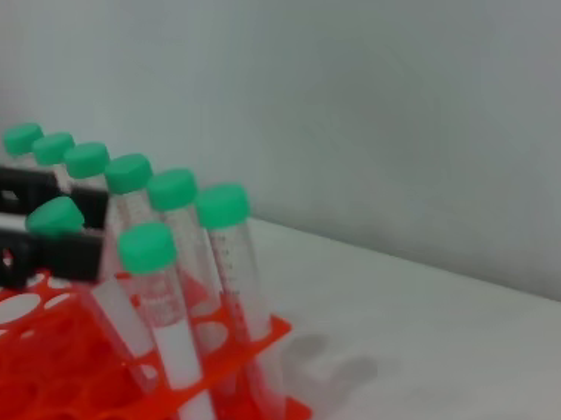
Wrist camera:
the tilted tube seen at (122,315) / pixel (181,215) distance (inches):
1.9
depth of pixel (360,395) (inches):
16.8
line length pixel (527,25) to pixel (545,407) (inches):
6.7
3D distance between pixel (88,123) and pixel (185,176) (inches):
14.1
